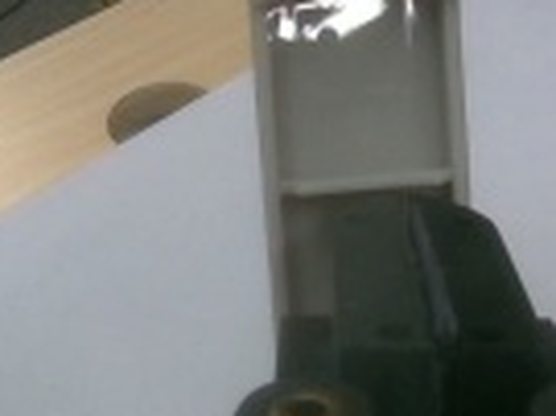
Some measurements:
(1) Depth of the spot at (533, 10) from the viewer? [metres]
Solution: ~0.400 m.
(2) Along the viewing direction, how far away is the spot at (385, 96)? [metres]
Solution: ~0.140 m.
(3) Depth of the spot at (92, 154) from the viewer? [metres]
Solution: ~0.366 m.
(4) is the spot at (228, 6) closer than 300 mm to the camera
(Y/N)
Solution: N.
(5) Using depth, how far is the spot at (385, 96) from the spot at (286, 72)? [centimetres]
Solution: ~1.6 cm.
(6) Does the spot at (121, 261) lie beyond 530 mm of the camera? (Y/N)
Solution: N.
